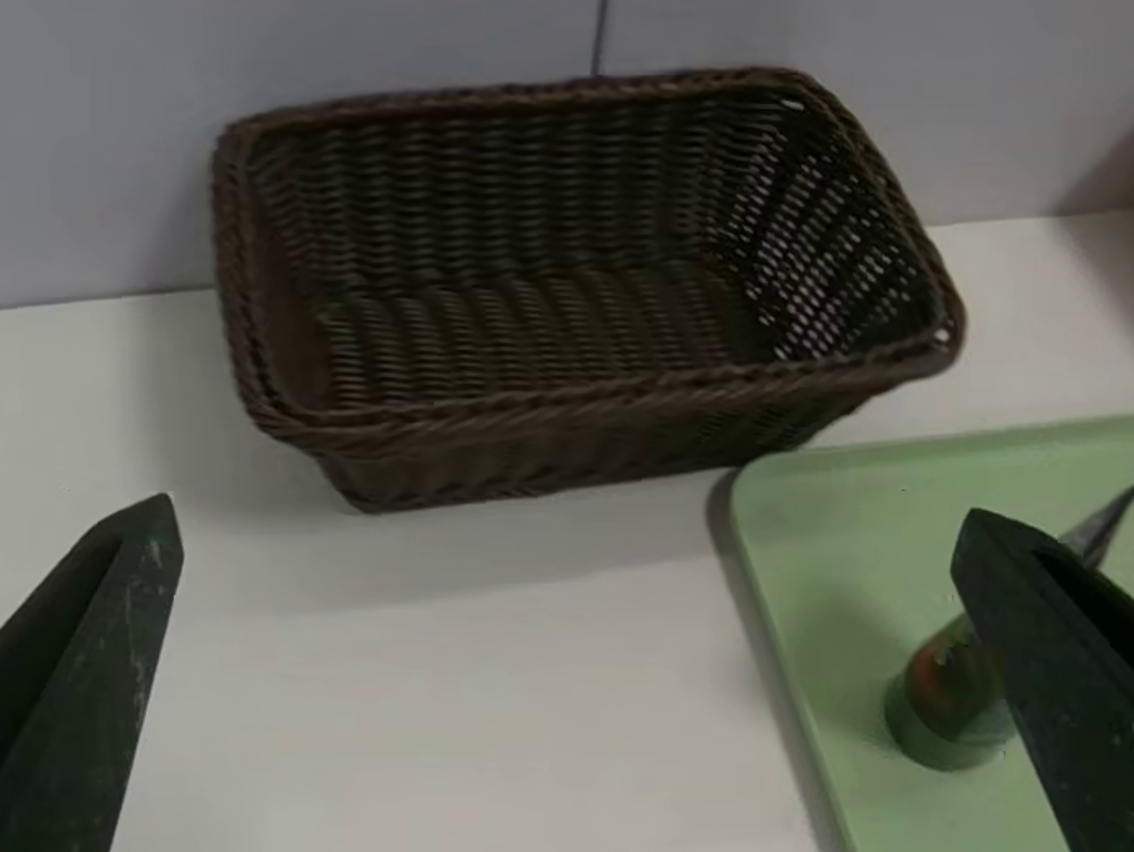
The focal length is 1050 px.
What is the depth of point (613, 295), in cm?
55.5
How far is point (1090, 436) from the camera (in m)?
0.515
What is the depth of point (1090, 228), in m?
0.615
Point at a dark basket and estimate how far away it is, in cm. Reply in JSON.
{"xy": [575, 282], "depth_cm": 55.8}
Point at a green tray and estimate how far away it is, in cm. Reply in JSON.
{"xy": [844, 512], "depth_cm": 48.8}
